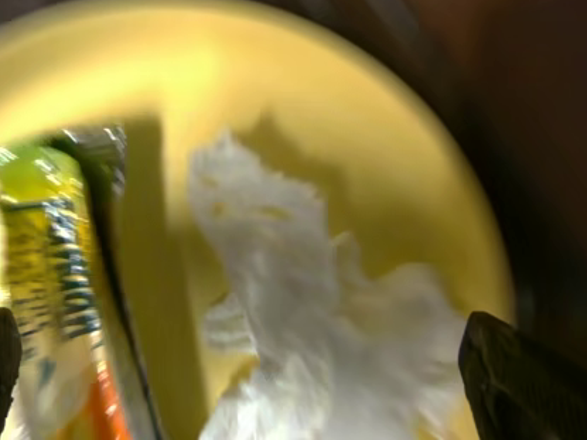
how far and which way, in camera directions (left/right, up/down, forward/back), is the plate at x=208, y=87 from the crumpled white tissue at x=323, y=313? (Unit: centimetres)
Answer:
left 3 centimetres, up 6 centimetres, back 0 centimetres
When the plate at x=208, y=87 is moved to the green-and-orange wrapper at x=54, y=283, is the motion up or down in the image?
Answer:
down
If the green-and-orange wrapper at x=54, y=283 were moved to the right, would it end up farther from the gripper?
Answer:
no
